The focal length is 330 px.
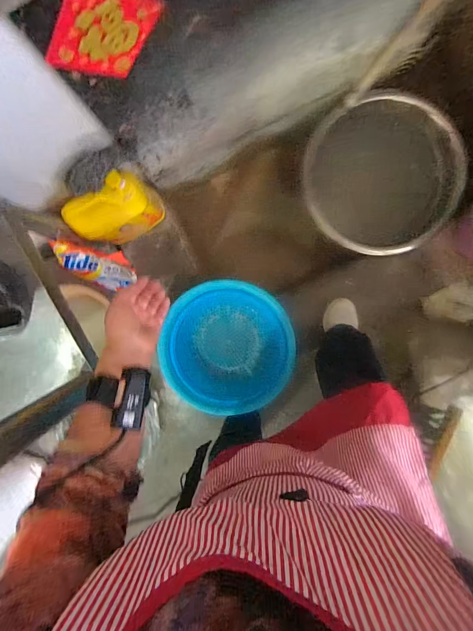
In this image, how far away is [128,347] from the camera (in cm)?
43.3

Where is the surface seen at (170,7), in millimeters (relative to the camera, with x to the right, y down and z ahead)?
(-85, -399, 422)

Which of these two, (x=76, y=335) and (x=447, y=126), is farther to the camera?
(x=447, y=126)

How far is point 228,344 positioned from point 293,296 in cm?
37.1

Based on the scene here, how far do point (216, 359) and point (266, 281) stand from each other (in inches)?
15.81

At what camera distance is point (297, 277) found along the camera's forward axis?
121.4cm

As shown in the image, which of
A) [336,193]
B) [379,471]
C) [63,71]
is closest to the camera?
[63,71]

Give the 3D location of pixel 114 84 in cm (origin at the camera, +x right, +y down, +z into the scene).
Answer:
(-19.0, -35.9, 50.8)

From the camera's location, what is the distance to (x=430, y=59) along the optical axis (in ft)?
2.944

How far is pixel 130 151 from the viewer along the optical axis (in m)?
0.694

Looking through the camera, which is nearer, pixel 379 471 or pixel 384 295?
pixel 379 471

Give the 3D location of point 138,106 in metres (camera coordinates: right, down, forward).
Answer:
(-0.174, -0.372, 0.579)

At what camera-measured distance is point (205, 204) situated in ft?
3.495

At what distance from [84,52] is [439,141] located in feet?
2.853

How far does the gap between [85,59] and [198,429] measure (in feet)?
3.763

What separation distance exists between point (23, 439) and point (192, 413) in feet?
2.896

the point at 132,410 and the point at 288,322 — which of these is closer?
the point at 132,410

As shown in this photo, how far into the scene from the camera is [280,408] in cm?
128.1

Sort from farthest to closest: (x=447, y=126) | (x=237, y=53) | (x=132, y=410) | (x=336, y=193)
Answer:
(x=336, y=193)
(x=447, y=126)
(x=237, y=53)
(x=132, y=410)

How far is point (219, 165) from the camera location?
38.66 inches

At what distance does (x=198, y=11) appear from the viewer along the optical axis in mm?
450

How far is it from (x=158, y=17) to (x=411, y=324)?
1.013 metres

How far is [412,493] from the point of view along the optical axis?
50.0cm
